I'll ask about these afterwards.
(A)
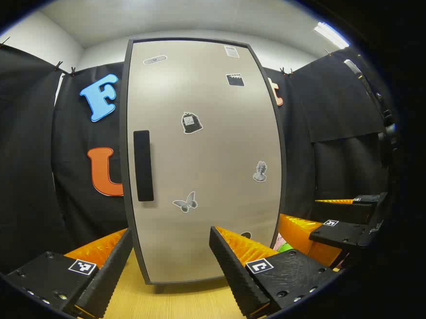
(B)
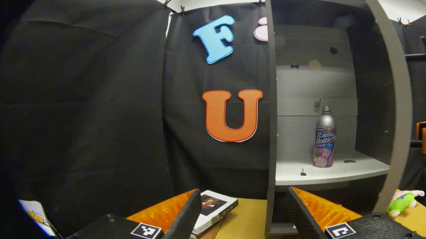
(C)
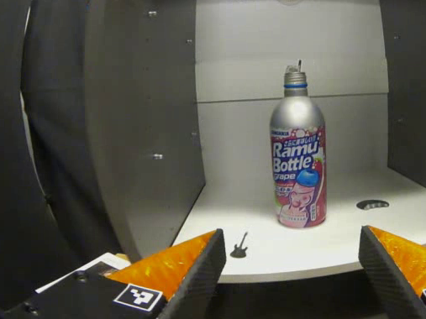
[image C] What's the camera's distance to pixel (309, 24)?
Close to 15.4 in.
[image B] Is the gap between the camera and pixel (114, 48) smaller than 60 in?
yes
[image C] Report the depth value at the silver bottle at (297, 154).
Estimated at 10.8 in.
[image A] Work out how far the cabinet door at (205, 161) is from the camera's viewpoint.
About 12.3 in.
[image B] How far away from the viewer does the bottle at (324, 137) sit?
Its depth is about 15.2 in.
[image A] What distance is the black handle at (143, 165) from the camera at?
10.4 in or so.
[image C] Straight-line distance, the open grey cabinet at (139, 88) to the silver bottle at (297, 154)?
Somewhere around 7.0 in.
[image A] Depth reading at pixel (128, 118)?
10.6 in, roughly.
